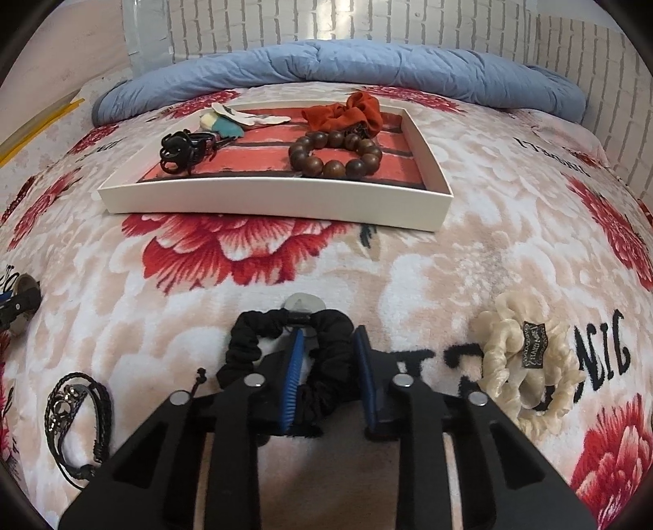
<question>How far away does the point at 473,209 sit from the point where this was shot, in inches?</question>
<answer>About 7.5in</answer>
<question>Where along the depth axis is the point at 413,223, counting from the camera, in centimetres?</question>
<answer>About 17.1cm</answer>
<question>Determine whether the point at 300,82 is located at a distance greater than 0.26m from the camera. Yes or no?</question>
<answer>Yes</answer>
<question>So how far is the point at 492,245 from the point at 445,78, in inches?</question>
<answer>About 26.9in</answer>
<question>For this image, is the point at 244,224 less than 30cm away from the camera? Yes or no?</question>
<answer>Yes</answer>
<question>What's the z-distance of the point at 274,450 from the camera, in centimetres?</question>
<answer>About 8.4cm</answer>
